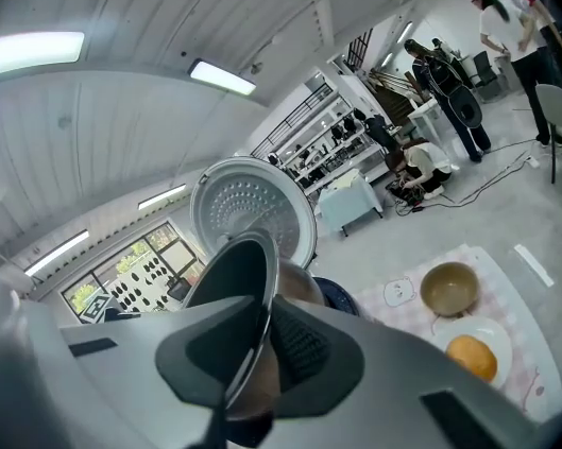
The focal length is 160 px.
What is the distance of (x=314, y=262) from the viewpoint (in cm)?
221.4

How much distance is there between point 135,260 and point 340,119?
559.9 cm

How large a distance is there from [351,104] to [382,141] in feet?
3.809

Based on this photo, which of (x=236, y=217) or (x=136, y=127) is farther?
(x=136, y=127)

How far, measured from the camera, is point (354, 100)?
2470mm

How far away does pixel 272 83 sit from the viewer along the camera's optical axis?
2.568 meters

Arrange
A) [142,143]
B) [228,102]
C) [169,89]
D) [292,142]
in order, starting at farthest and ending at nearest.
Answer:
[292,142] > [228,102] > [142,143] > [169,89]

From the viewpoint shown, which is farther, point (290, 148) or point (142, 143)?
point (290, 148)

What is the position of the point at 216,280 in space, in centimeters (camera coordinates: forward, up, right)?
(17.4, -6.7, -7.5)

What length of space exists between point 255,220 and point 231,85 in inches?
85.28

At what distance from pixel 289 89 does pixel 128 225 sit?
16.546 feet

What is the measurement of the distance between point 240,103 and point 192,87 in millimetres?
1384

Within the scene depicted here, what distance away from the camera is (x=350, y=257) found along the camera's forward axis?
1803 millimetres

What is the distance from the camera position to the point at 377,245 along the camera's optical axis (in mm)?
1630

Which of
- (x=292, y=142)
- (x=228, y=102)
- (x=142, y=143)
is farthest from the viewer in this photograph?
(x=292, y=142)

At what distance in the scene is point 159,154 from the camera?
84.94 inches

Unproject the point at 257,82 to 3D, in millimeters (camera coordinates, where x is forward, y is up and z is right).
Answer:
(2263, 2539, -366)

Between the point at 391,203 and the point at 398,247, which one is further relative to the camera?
the point at 391,203

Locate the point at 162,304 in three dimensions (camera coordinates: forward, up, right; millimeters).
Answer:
(3210, -2060, -2959)

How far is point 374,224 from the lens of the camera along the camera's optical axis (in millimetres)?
1951

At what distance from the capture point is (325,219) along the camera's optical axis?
216.9 cm

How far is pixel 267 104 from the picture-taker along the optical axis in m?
3.054

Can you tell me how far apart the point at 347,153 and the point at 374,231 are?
7.014 ft
